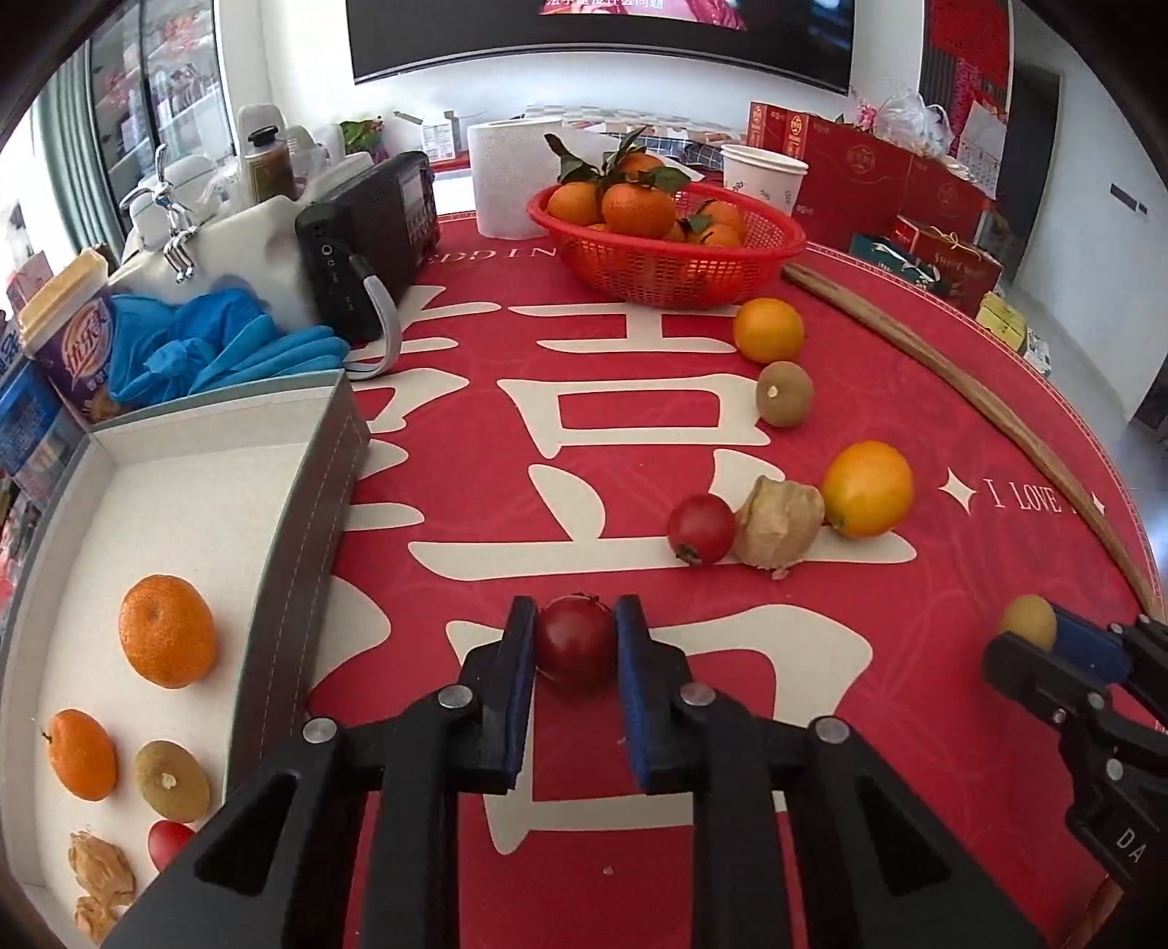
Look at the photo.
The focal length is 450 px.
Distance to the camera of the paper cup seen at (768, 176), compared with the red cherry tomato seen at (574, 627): farther.
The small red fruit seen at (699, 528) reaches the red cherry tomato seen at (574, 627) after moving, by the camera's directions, 4 cm left, 2 cm down and 2 cm back.
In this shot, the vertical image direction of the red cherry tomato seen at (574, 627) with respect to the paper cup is down.
